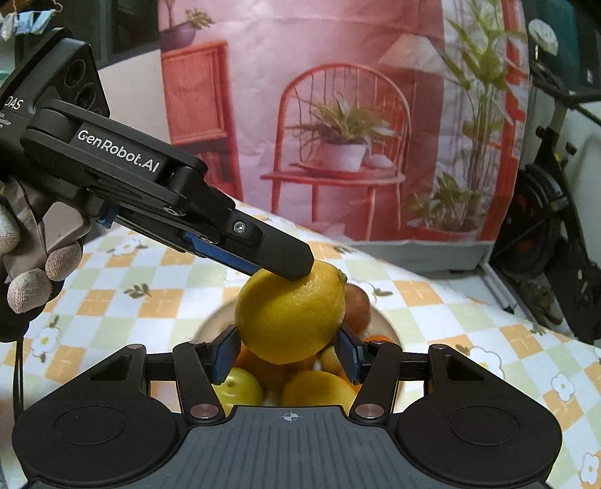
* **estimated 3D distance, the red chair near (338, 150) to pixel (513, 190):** 73 cm
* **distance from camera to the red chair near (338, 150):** 78 cm
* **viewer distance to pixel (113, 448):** 4 cm
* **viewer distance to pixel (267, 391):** 20 cm
